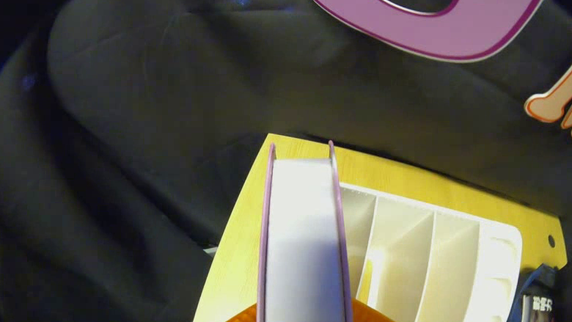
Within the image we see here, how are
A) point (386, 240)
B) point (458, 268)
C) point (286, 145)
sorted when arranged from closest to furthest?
point (458, 268) → point (386, 240) → point (286, 145)

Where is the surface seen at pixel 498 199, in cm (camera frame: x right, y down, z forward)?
(57.1, 8.4, 43.5)

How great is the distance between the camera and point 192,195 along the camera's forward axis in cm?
51.8

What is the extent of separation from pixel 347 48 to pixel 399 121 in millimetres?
162

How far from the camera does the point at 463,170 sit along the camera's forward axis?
38.6 cm

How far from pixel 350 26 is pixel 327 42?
0.143 feet

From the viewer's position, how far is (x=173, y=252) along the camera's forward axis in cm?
51.3

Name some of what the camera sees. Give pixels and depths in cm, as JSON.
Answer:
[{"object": "counter", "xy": [235, 256], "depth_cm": 33.7}, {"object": "book", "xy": [303, 285], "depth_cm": 8.7}]

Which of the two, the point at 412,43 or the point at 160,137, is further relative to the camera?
the point at 160,137

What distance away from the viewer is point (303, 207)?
0.397ft

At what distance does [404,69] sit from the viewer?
0.281 meters

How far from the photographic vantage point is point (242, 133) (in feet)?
1.504

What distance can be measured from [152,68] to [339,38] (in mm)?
283

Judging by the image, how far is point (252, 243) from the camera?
0.355m

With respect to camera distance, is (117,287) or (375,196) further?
(117,287)

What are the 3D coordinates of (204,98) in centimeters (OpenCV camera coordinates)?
(-14.2, -12.8, 38.5)

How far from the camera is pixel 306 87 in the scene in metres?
0.353

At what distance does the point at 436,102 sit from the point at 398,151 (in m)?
0.142
